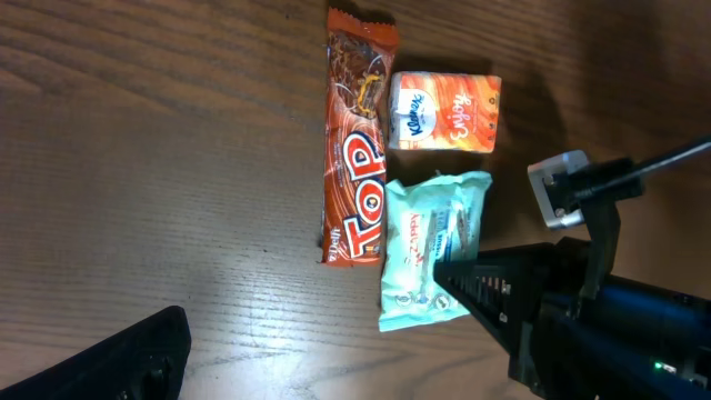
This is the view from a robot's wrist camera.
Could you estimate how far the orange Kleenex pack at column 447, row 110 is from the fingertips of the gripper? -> 7.3 inches
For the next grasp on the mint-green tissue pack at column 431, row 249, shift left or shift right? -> Right
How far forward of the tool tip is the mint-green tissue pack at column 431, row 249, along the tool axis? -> 5.8 inches
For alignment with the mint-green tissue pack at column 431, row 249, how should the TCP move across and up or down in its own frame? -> 2.1 inches to the right; 2.9 inches down
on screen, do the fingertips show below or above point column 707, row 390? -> Above
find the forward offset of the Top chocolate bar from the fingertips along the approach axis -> 6.5 inches
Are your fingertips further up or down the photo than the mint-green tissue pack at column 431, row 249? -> Down
